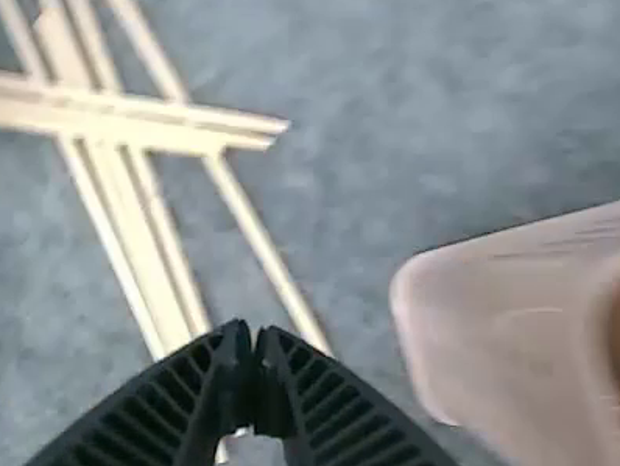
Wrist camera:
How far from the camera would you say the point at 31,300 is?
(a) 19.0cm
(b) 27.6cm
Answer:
(b)
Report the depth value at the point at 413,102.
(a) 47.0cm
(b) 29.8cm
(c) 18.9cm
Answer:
(b)
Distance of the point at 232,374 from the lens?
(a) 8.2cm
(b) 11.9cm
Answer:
(b)
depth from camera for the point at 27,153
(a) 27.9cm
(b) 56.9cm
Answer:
(a)
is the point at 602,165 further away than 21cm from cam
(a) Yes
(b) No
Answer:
(a)
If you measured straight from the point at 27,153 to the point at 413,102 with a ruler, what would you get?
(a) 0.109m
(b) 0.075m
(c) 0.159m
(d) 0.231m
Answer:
(c)
